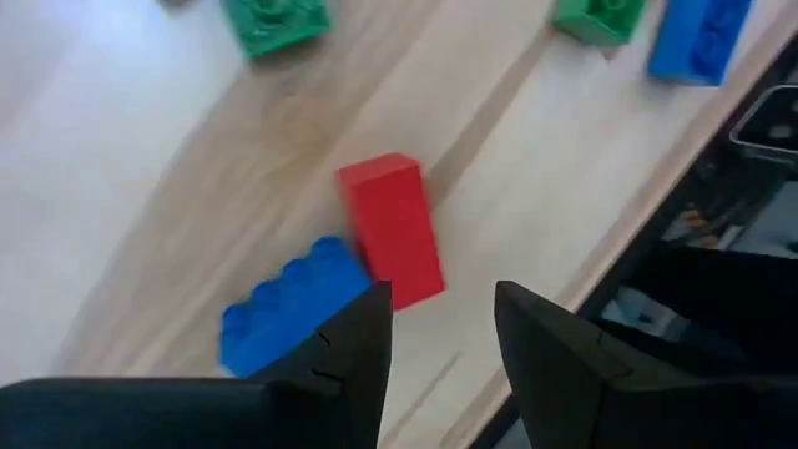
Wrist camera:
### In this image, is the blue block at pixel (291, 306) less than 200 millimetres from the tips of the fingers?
Yes

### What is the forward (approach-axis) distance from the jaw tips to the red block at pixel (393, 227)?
About 57 millimetres

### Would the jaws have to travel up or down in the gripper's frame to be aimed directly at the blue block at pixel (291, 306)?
Down

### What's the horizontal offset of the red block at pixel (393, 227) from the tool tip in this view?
Left by 14 millimetres

